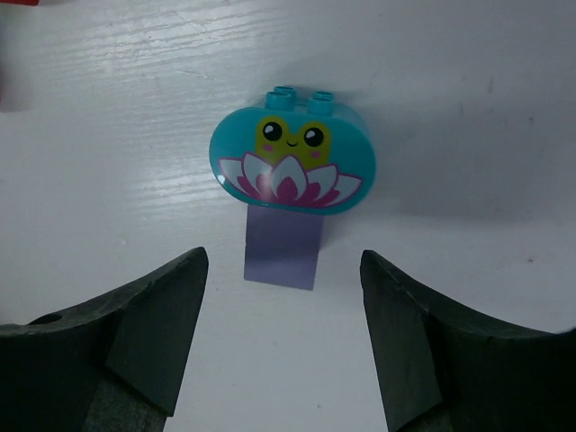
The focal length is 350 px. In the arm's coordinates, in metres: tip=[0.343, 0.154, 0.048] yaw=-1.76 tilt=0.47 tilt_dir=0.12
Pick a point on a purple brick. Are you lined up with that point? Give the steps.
Purple brick: pixel (283, 256)
Spot straight below the gripper: (282, 256)
Offset right in the picture ~ 0.000 m
Offset up in the picture ~ 0.000 m
Picture right, in the arm's axes = (cos(yaw), sin(yaw)) = (cos(-1.76), sin(-1.76)) = (-0.188, -0.982)
Picture up, in the arm's axes = (-sin(yaw), cos(yaw)) = (0.982, -0.188)
Move = offset right * picture right + offset up * picture up = 0.000 * (-0.188, -0.982) + 0.000 * (0.982, -0.188) = (0.000, 0.000) m
Goal = tip + move = (0.343, 0.154) + (0.000, 0.000) = (0.343, 0.154) m
Length of the move = sqrt(0.000**2 + 0.000**2) = 0.000 m
Lined up (within 0.02 m)? 0.000 < 0.02, so yes
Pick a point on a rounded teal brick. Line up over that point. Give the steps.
Rounded teal brick: pixel (286, 153)
Spot straight below the gripper: (282, 256)
Offset right in the picture ~ 0.004 m
Offset up in the picture ~ 0.045 m
Picture right, in the arm's axes = (cos(yaw), sin(yaw)) = (cos(-1.76), sin(-1.76)) = (-0.188, -0.982)
Picture up, in the arm's axes = (-sin(yaw), cos(yaw)) = (0.982, -0.188)
Move = offset right * picture right + offset up * picture up = 0.004 * (-0.188, -0.982) + 0.045 * (0.982, -0.188) = (0.043, -0.012) m
Goal = tip + move = (0.343, 0.154) + (0.043, -0.012) = (0.386, 0.142) m
Length of the move = sqrt(0.043**2 + (-0.012)**2) = 0.045 m
Lined up to begin with (within 0.02 m)? 0.045 >= 0.02, so no
